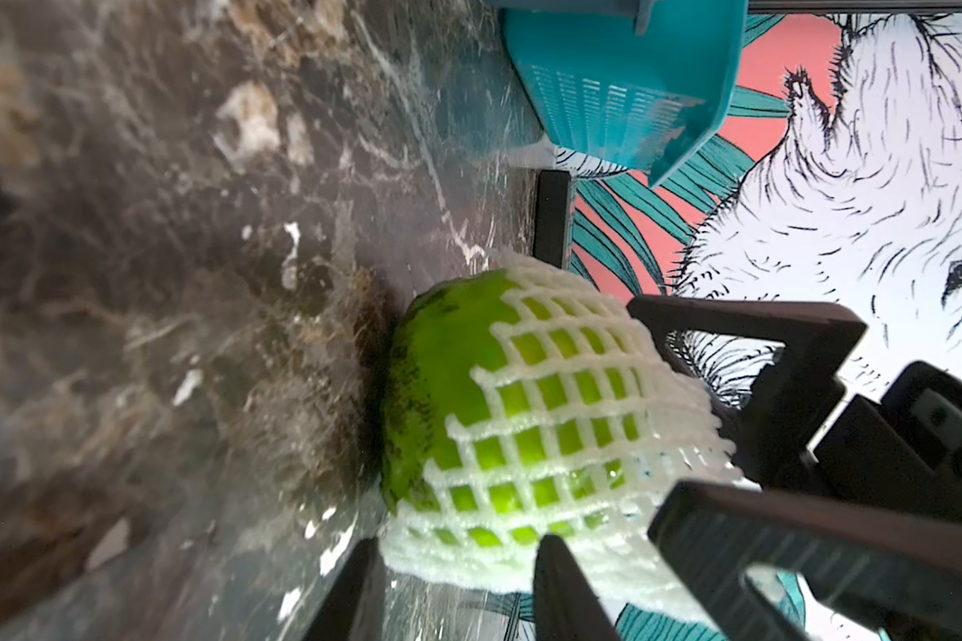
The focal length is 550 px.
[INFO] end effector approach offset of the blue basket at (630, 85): 20.7 cm
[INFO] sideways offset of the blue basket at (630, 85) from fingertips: right: 8.4 cm
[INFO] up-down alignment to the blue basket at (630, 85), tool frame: up: 3.6 cm
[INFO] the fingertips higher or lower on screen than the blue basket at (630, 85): lower
